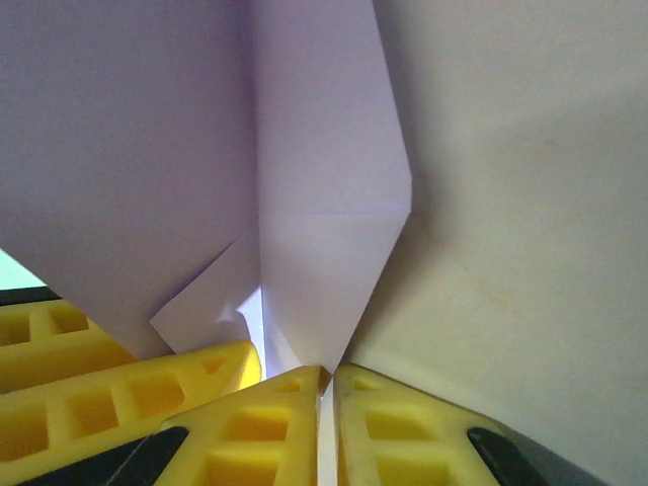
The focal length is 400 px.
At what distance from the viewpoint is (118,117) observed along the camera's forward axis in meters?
0.07

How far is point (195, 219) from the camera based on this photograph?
90 millimetres

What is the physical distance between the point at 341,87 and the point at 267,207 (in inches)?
1.50

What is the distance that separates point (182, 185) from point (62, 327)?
0.151 ft

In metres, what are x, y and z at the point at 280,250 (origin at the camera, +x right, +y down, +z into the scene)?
(-0.010, 0.002, 0.096)

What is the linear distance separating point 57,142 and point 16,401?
4.7cm

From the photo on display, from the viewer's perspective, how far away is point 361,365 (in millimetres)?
86

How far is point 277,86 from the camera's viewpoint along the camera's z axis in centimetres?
8.1

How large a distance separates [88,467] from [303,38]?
8.1 centimetres

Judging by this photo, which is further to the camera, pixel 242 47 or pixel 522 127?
pixel 242 47

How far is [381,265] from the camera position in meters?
0.07

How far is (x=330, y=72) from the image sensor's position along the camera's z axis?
0.07m

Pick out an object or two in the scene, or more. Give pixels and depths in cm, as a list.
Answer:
- paper (324,203): 7.8 cm

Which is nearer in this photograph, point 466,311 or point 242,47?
point 466,311

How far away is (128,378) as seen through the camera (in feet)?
0.26

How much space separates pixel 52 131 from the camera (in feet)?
0.22

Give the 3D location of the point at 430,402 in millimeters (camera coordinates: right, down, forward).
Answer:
(20, 29, 72)
